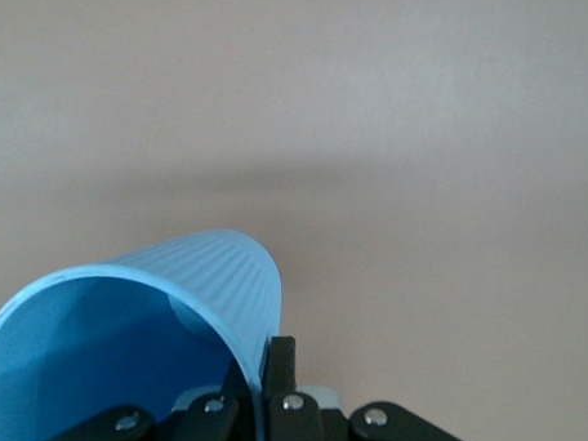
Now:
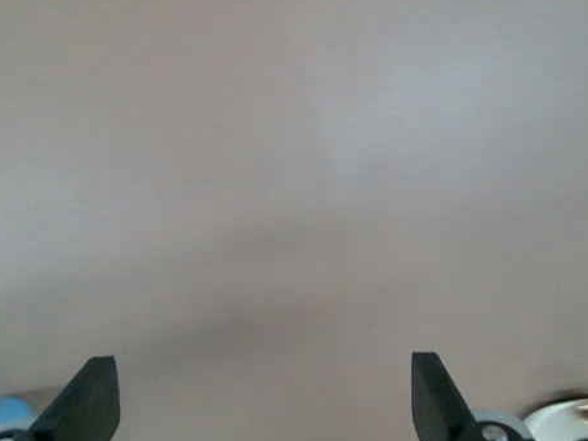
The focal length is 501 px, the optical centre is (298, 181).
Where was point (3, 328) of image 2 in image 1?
out of view
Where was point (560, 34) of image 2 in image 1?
[357, 105]
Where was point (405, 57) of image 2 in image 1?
[211, 96]
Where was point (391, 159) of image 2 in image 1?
[181, 188]
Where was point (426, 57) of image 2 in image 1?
[230, 100]
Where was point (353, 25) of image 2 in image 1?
[169, 55]
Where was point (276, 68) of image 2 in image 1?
[92, 81]
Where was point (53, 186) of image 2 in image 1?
out of view
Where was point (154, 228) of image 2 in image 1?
out of view
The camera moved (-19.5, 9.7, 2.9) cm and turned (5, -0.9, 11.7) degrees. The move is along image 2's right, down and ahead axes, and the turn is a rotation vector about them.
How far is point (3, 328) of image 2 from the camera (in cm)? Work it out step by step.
Match in image 1: out of view, so can't triangulate
Estimated depth ~ 52.5 cm
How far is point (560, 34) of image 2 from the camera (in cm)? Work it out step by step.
Match in image 1: (357, 105)
Lens distortion: small
Without the rotation = (357, 105) rotated by (-5, 0.9, -11.7) degrees = (352, 138)
Parallax in x = 352 - 560 = -208 px
Pixels from centre = 352 - 298 = 54 px
Depth = (focal length * move right - pixels from centre * move ahead) / parallax = (501 * (-19.5) - 54 * 2.9) / (-208) = (-9769.5 - 156.6) / (-208) = -9926.1 / (-208) = 47.7 cm
